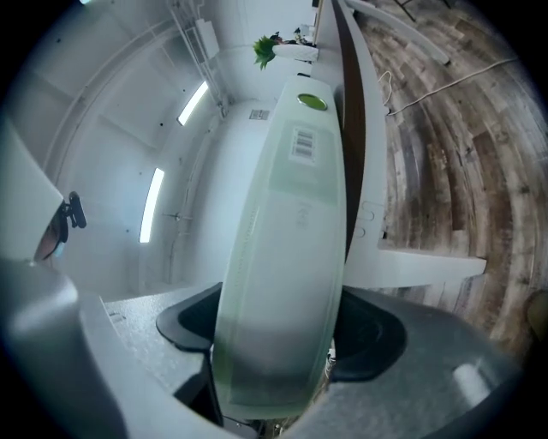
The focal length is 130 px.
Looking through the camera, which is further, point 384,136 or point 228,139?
point 228,139

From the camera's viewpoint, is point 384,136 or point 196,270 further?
point 196,270

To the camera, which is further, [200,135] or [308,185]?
[200,135]

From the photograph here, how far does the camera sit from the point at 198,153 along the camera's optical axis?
9.275ft

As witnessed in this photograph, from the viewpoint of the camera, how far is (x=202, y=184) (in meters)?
3.252

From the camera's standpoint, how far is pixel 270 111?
3.360 m

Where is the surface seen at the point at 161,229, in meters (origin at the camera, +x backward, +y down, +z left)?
(-2.446, 0.212, 2.605)

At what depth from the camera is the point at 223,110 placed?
3.212 meters

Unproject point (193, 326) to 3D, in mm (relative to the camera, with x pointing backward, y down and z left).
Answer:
(-63, 70, 53)

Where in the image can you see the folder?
(287, 214)

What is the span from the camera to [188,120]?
95.37 inches

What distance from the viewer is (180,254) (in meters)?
2.951

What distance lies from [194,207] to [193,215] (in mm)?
238

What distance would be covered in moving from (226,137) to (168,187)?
2.175 meters

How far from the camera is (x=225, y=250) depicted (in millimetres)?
3118

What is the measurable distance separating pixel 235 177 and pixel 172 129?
1876 mm

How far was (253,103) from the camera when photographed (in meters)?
3.399

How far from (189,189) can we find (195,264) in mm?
2010
